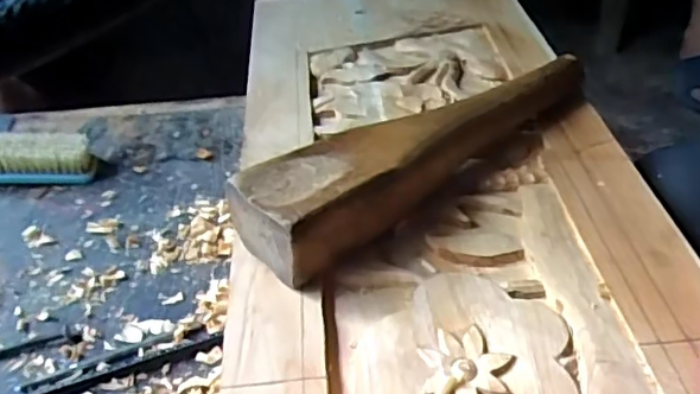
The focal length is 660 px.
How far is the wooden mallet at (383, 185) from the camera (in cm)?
42.4
